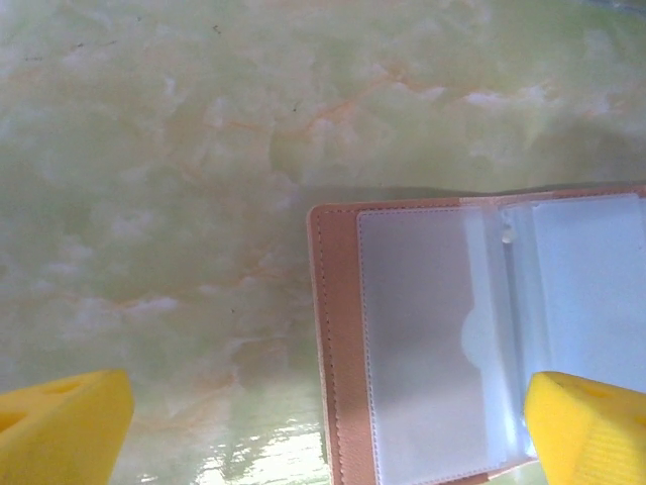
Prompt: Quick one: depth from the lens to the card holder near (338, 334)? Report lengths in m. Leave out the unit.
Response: 0.150

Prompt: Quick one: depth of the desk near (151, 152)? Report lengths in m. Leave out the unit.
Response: 0.147

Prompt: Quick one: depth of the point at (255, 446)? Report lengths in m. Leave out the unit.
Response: 0.145

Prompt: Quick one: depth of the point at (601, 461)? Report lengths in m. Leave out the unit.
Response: 0.068

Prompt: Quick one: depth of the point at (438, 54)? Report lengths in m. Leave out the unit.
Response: 0.161

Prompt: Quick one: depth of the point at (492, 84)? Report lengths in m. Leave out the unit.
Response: 0.163

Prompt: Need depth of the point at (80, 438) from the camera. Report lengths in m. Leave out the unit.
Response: 0.076

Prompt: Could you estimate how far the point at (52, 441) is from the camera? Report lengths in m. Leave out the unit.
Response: 0.069

